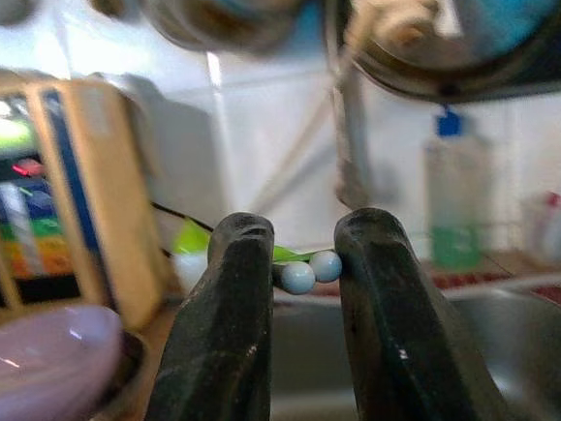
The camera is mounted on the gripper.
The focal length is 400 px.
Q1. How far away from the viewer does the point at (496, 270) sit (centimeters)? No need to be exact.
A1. Roughly 49 centimeters.

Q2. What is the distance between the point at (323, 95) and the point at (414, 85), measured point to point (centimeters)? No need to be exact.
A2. That's roughly 11 centimeters.

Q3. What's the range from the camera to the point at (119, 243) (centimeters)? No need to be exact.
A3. Around 41 centimeters.

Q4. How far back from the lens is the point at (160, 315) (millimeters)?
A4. 484 millimeters from the camera.

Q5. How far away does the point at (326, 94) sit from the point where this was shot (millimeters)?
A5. Somewhere near 508 millimeters.

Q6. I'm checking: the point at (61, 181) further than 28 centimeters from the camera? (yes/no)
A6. yes

